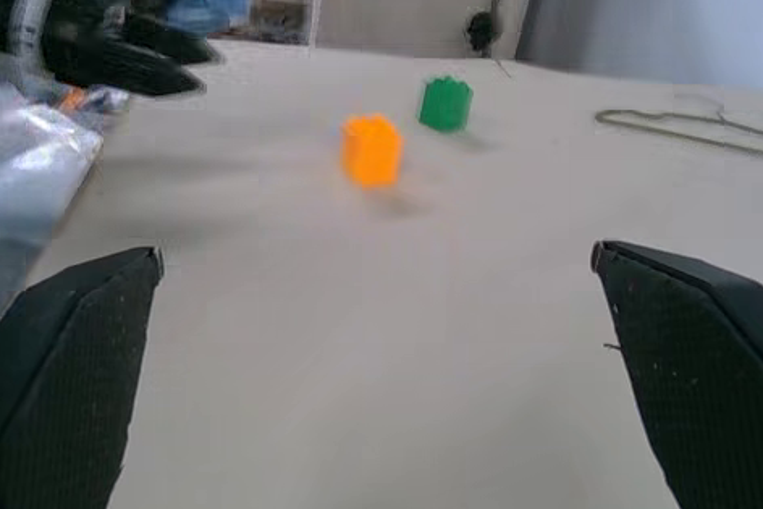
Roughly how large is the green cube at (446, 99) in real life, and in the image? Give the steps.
Real span ≈ 4.9 cm
Edges: (441, 131), (450, 77)
Span in the image = √((450 − 441)² + (131 − 77)²) = 55 px
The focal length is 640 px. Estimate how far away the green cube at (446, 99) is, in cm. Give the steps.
Depth = focal length × real span / span in the image = 640 × 4.9 / 55 = 57.0 cm
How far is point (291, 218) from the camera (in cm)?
40.9
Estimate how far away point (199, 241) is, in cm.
37.4
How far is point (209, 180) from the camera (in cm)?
44.0
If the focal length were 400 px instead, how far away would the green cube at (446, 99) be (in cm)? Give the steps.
Depth = focal length × real span / span in the image = 400 × 4.9 / 55 = 35.6 cm
